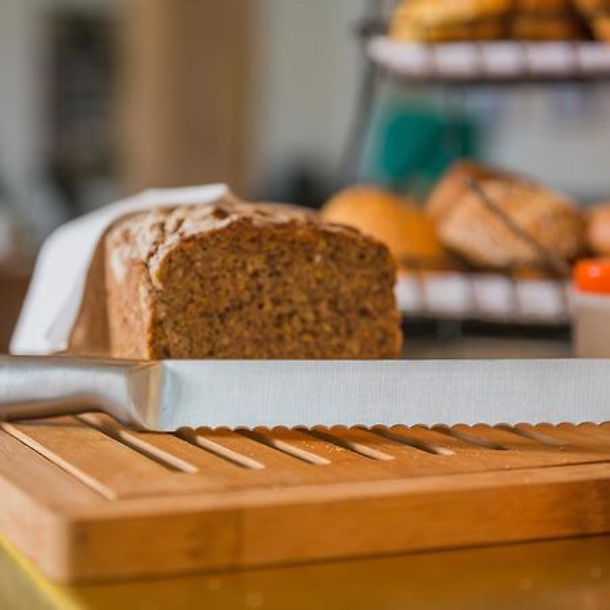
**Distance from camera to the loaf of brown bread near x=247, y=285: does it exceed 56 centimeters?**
yep

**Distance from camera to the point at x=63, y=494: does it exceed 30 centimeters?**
yep

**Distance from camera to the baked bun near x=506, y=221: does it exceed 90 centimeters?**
yep

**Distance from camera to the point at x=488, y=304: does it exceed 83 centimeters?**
yep

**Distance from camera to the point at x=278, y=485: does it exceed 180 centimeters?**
nope

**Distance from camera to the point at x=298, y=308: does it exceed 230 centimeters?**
nope

